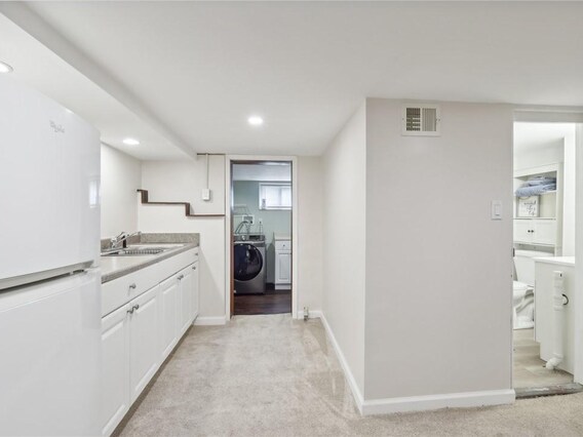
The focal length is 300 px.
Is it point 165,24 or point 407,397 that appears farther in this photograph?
point 407,397

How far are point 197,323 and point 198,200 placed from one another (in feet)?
4.77

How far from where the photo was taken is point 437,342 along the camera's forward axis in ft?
6.42

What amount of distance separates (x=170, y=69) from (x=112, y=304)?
1.27 m

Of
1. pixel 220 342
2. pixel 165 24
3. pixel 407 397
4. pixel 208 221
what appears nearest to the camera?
pixel 165 24

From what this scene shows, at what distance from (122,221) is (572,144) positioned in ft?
15.2

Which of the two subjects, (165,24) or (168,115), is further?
(168,115)

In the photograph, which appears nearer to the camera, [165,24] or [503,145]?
[165,24]

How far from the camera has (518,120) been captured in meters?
2.08

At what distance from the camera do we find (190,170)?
369 centimetres

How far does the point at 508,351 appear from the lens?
1989 millimetres

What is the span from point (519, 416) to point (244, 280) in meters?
3.85

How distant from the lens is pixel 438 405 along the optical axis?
1.94 meters

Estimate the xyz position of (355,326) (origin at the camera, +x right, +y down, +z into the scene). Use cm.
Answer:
(46, 77, 214)

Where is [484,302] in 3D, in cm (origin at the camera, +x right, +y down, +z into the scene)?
(130, 56, 198)

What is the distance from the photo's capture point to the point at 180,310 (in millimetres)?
2888

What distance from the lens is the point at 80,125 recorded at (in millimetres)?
1106

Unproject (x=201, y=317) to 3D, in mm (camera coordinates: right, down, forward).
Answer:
(-1051, 1166, 3616)

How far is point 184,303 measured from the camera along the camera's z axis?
9.93 feet

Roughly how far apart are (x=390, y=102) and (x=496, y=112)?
738 millimetres

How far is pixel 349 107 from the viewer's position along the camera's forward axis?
6.76 feet

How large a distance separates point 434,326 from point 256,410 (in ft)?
4.20

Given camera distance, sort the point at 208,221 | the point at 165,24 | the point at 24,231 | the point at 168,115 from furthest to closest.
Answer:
the point at 208,221
the point at 168,115
the point at 165,24
the point at 24,231
